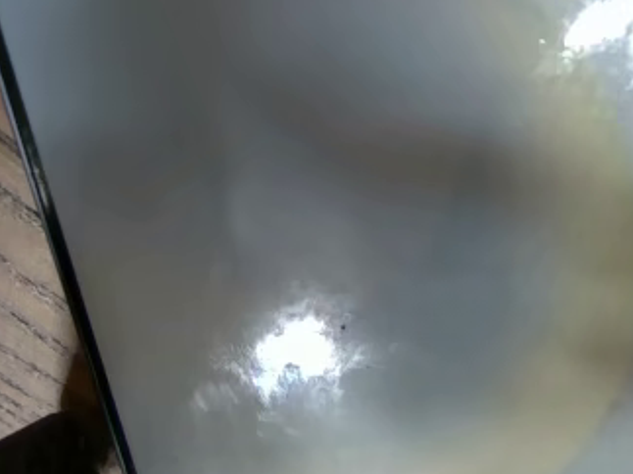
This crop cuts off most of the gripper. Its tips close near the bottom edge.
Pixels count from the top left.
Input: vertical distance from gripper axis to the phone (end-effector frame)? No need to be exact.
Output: Nudge it 0.06 m up.
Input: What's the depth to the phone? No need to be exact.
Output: The depth is 0.06 m.
